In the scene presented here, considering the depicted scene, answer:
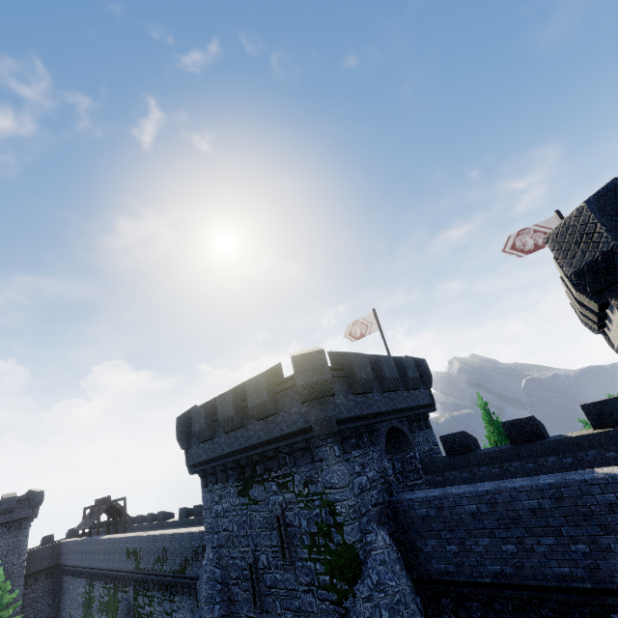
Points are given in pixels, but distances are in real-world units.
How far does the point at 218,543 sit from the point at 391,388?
11432mm

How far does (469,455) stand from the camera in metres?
14.1

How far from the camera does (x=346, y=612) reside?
33.6 feet

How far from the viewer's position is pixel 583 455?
11.6 metres

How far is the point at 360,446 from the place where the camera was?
503 inches

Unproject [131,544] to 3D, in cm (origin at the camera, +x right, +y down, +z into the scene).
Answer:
(-1572, 2087, 2742)

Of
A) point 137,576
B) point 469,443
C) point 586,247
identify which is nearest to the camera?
point 586,247

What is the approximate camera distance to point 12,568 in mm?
37031

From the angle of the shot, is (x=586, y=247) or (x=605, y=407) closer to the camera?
(x=586, y=247)

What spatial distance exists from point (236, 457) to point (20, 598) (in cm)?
4642

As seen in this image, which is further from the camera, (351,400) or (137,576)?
(137,576)

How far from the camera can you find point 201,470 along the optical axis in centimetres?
1667

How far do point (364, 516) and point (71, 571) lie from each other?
47103 mm

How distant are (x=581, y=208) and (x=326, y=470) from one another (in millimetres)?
11009

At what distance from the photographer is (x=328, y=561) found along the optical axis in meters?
11.0

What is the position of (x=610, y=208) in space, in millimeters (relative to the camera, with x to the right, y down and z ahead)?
(6615, -2212, 6773)

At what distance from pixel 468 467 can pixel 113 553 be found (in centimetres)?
3455

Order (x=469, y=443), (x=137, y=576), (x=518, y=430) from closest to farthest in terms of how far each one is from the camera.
(x=518, y=430) → (x=469, y=443) → (x=137, y=576)

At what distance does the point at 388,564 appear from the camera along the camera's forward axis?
10.4 meters

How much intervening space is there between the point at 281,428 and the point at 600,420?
12405 millimetres

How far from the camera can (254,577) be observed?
43.0 ft

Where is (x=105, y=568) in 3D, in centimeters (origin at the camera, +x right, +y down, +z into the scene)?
(-1996, 2546, 3034)

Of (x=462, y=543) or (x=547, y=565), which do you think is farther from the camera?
(x=462, y=543)
